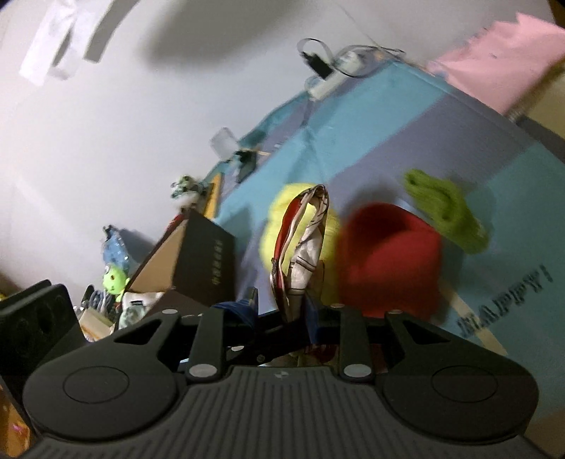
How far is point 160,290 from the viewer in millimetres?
568

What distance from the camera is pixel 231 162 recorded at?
78.9 cm

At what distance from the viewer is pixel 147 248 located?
1017 millimetres

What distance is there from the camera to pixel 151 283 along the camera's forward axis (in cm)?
55.5

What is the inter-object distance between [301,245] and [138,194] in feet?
2.901

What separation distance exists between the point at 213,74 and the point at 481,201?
67.5 centimetres

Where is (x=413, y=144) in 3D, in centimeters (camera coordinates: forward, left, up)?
(28.5, -16.2, 10.9)

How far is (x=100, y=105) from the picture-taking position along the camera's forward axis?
59.5cm

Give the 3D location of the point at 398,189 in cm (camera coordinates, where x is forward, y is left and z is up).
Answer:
(27.0, -12.9, 4.7)

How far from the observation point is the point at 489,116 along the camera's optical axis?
210 millimetres

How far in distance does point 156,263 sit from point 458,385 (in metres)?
0.584

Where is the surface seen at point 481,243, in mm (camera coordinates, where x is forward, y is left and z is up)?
(167, -160, -9)

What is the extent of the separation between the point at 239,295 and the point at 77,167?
84.3cm

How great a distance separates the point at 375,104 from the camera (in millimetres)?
390

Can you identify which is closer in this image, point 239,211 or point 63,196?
point 239,211

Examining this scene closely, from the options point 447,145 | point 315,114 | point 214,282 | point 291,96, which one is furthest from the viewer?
point 291,96

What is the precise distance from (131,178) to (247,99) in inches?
19.03

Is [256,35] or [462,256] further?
[256,35]

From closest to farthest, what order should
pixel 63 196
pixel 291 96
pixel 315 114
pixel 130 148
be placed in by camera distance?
pixel 315 114 < pixel 291 96 < pixel 130 148 < pixel 63 196

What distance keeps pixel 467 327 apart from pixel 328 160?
321 mm

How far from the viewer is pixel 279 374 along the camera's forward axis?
6.0cm

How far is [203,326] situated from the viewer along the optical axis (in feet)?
0.275
